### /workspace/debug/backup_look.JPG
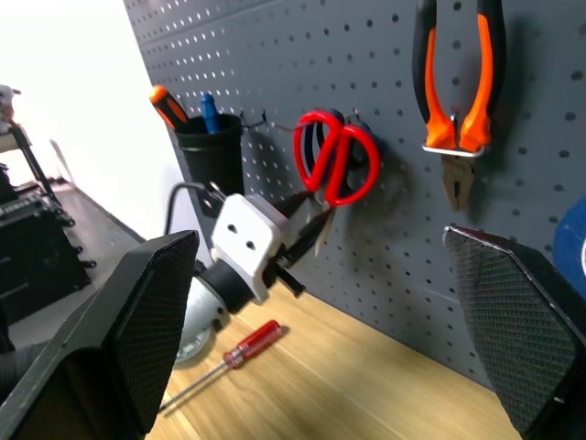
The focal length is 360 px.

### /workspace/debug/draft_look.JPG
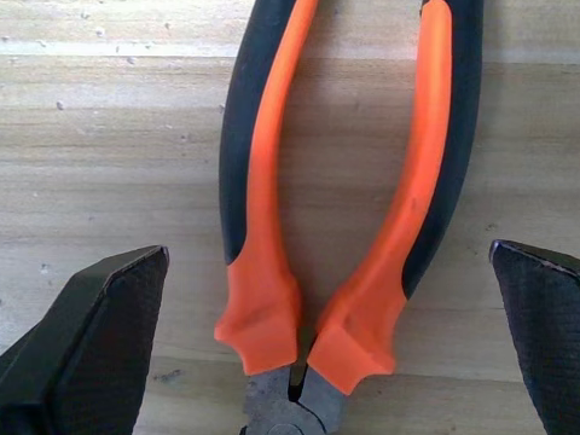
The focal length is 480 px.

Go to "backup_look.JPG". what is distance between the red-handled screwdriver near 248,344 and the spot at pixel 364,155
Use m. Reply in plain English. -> A string stretched from the red-handled screwdriver near 248,344 to the spot at pixel 364,155 would measure 0.295m.
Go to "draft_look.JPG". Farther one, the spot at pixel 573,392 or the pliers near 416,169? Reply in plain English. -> Of the spot at pixel 573,392 and the pliers near 416,169, the one sitting further away is the pliers near 416,169.
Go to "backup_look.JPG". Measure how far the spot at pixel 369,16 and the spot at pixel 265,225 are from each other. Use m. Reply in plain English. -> A straight line from the spot at pixel 369,16 to the spot at pixel 265,225 would be 0.195m long.
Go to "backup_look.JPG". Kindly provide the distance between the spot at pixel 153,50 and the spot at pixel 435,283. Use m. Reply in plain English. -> The real-world distance between the spot at pixel 153,50 and the spot at pixel 435,283 is approximately 0.547m.
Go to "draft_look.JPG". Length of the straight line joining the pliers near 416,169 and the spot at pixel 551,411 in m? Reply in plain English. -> A string stretched from the pliers near 416,169 to the spot at pixel 551,411 would measure 0.051m.
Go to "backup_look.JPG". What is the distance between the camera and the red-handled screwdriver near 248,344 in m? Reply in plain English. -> Along the camera's viewing axis, the red-handled screwdriver near 248,344 is 0.482m out.
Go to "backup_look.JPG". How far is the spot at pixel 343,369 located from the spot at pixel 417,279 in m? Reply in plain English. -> The estimated distance from the spot at pixel 417,279 to the spot at pixel 343,369 is 0.140m.
